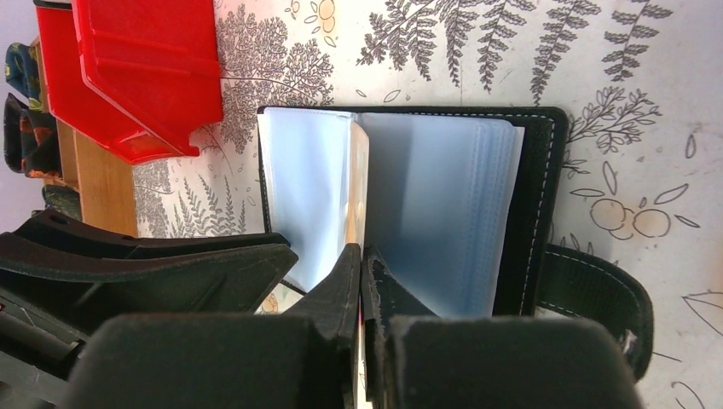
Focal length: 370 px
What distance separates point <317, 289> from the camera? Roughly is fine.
approx. 10 centimetres
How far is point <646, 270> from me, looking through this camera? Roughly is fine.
approx. 10 centimetres
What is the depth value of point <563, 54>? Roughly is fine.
approx. 11 centimetres
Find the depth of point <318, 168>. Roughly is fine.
approx. 18 centimetres
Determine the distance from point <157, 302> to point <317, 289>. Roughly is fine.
approx. 11 centimetres
